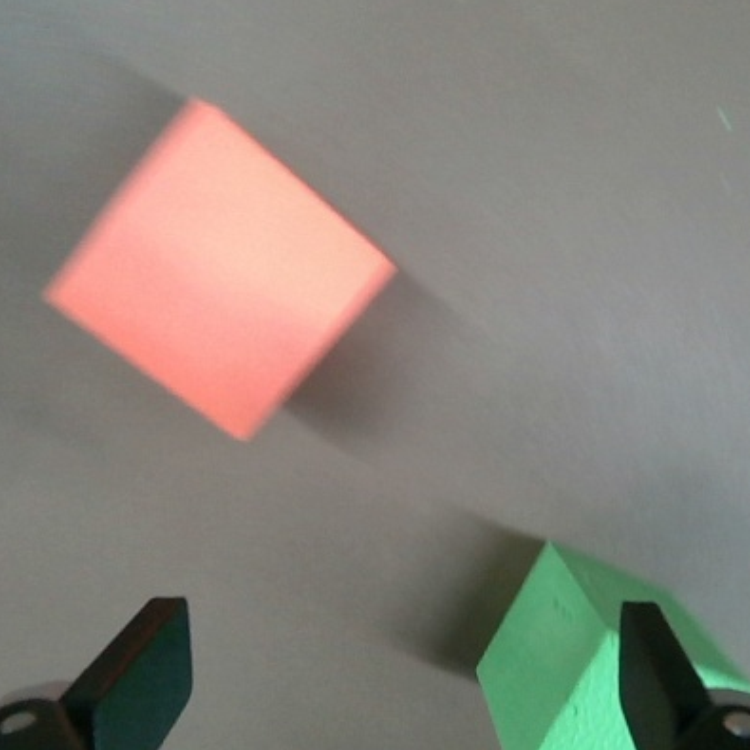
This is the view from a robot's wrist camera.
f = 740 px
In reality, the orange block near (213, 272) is 62 millimeters wide.
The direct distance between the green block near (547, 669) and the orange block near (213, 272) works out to 160 millimeters.
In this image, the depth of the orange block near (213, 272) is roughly 180 millimeters.
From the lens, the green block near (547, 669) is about 235 millimeters away.
